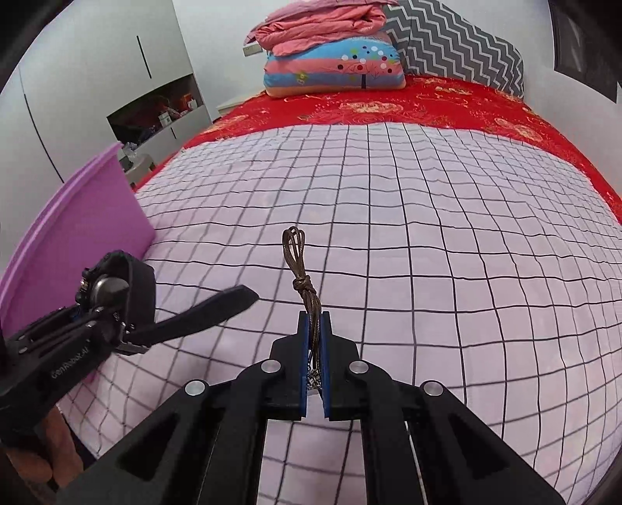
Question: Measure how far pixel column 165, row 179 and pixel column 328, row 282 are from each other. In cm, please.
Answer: Roughly 55.2 cm

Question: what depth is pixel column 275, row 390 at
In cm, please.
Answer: Roughly 7.0 cm

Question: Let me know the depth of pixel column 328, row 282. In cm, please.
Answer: Roughly 24.9 cm

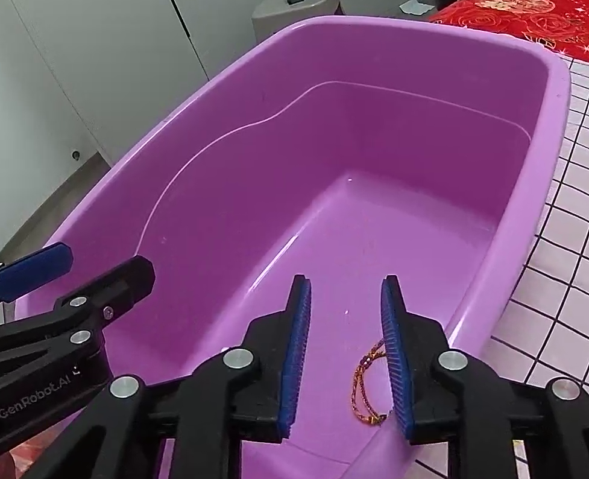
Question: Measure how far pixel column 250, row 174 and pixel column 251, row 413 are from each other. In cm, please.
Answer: Roughly 27.9 cm

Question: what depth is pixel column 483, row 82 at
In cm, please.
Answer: Roughly 23.4 cm

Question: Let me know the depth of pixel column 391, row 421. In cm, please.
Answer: Roughly 10.5 cm

